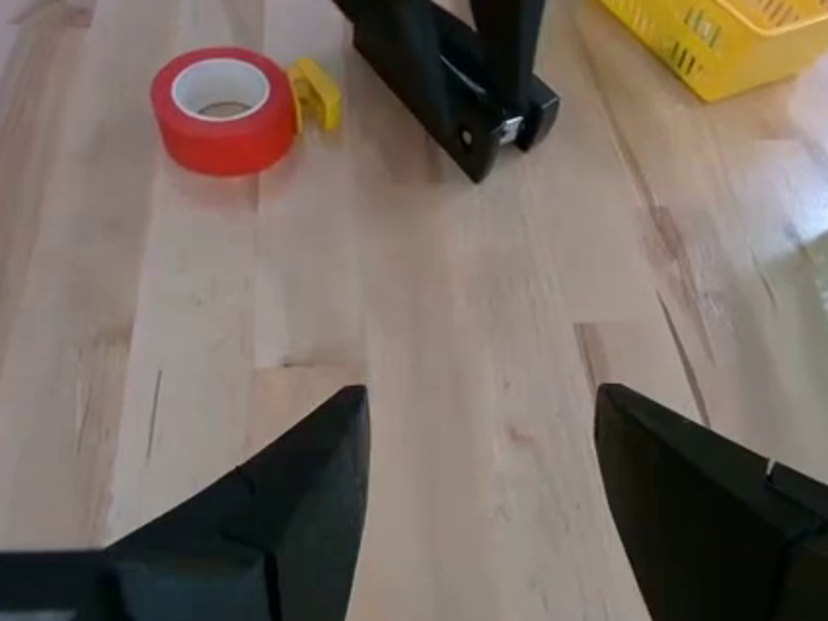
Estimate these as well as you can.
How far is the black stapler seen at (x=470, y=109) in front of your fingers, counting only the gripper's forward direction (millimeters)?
216
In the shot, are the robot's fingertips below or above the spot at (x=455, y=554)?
above
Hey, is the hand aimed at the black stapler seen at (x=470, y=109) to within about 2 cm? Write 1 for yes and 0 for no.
0
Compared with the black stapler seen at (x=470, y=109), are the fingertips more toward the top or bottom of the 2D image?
bottom
